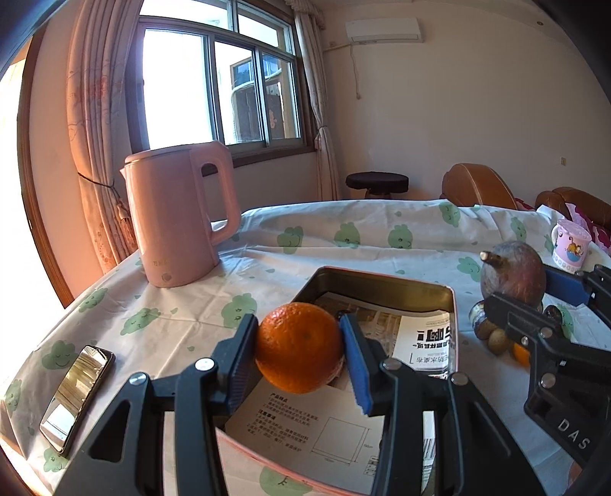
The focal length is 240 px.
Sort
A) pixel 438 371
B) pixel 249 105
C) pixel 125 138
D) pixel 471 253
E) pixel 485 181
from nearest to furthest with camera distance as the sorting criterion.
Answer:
pixel 438 371 → pixel 471 253 → pixel 125 138 → pixel 485 181 → pixel 249 105

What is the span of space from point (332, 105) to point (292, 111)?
0.52m

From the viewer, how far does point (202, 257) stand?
35.3cm

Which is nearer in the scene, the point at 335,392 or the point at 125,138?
the point at 335,392

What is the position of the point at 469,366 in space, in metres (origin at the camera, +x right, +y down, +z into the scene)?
(0.158, 0.098, 0.157)

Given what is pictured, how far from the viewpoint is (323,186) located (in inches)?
89.97

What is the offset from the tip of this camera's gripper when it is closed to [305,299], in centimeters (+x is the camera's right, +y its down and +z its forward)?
(0.7, 0.5, 10.4)

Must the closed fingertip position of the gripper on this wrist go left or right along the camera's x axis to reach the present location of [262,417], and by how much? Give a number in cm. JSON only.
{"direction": "left", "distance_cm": 2.8}

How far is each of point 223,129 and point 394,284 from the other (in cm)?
150.7

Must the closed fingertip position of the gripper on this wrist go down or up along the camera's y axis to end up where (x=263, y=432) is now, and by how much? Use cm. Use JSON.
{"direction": "down", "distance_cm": 9.2}

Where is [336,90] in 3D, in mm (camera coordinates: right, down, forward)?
(406, -1860, 2020)

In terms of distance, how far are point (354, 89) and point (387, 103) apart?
38.9 cm

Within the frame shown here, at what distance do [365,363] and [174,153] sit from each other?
337mm

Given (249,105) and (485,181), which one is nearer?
(485,181)

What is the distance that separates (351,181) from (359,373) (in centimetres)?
208.5

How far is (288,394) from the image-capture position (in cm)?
16.9

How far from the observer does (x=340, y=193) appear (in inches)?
93.24

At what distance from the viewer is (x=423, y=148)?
6.335ft

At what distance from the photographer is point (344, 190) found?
7.775 feet

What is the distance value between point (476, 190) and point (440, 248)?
1.08m

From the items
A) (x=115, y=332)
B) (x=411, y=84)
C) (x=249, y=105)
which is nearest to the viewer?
(x=115, y=332)

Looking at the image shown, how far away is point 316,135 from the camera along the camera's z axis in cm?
209.6

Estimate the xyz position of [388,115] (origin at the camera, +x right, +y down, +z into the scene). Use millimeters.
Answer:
(917, -1502, 1931)

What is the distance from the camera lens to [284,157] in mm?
1766

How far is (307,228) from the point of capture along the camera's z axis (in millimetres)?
403

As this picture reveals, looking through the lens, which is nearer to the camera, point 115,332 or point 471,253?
point 115,332

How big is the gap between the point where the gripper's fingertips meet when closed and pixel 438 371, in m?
0.14
